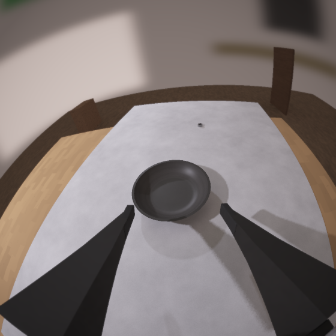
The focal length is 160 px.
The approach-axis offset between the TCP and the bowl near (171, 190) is 7 cm.
